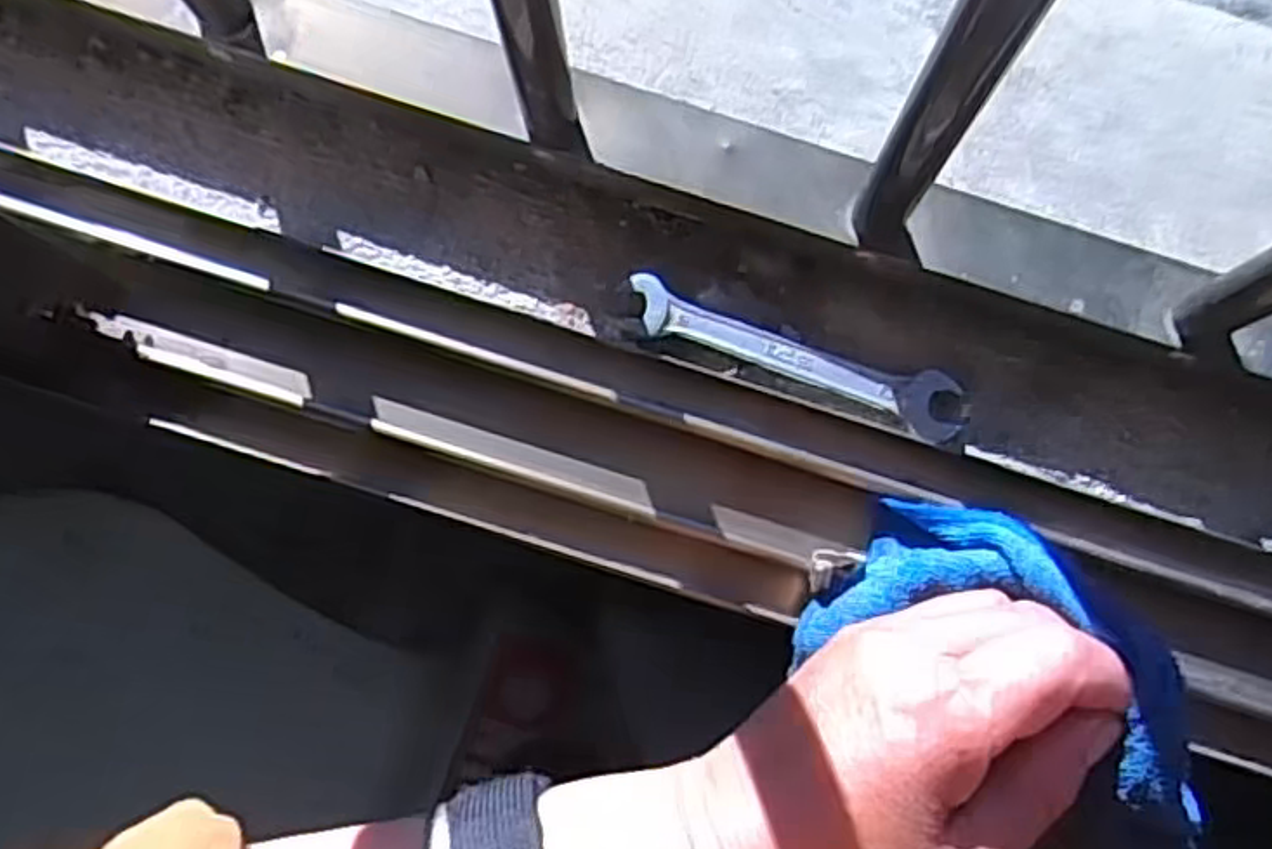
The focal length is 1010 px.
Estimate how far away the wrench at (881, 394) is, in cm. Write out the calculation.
Edge pixels: (632, 293), (968, 419)
True size across the view ≈ 13.2 cm
Size in the image = √((968 - 632)² + (419 - 293)²) = 359 px
Distance = focal length × true size / size in the image = 1010 × 13.2 / 359 = 37.1 cm
